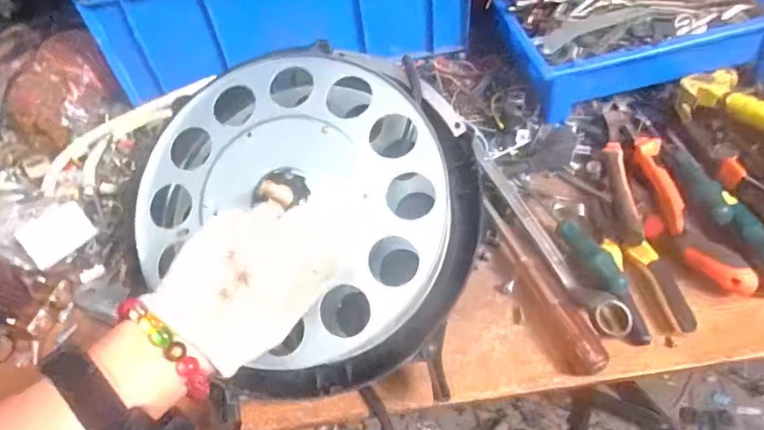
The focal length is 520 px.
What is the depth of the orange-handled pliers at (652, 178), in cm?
53.6
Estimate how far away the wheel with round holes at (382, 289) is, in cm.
44.5
